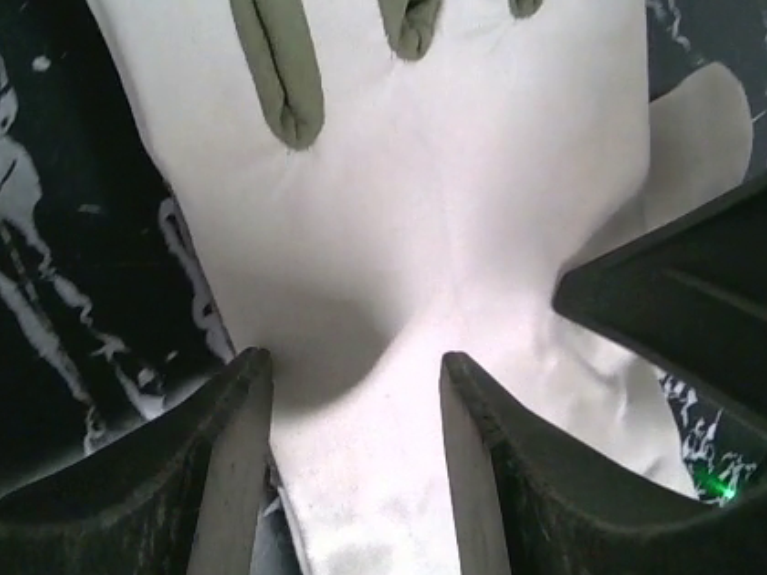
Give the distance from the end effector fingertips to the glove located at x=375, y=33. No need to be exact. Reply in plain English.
Distance from the claw tips to the glove located at x=375, y=33 is estimated at 7 centimeters.

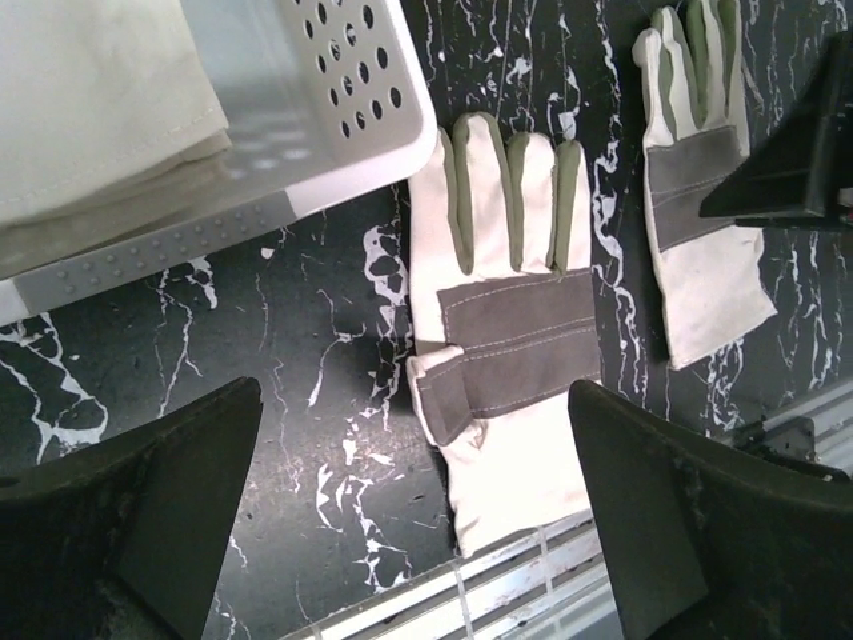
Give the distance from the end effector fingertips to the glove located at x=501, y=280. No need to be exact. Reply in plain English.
Distance from the claw tips to the glove located at x=501, y=280 is estimated at 17 centimeters.

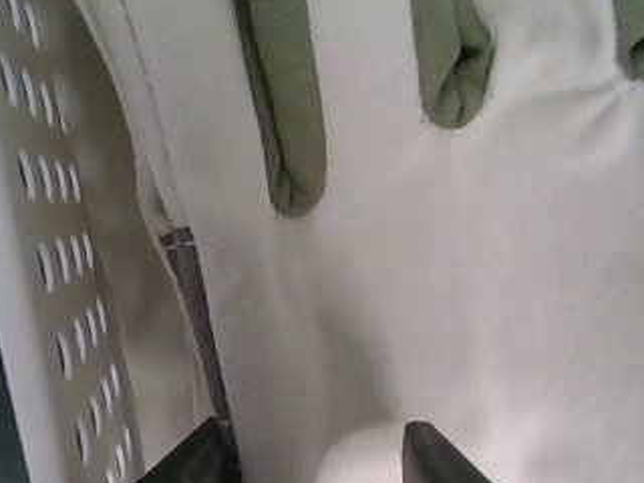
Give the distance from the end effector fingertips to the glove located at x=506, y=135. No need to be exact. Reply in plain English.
Distance from the claw tips to the glove located at x=506, y=135 is estimated at 6 centimeters.

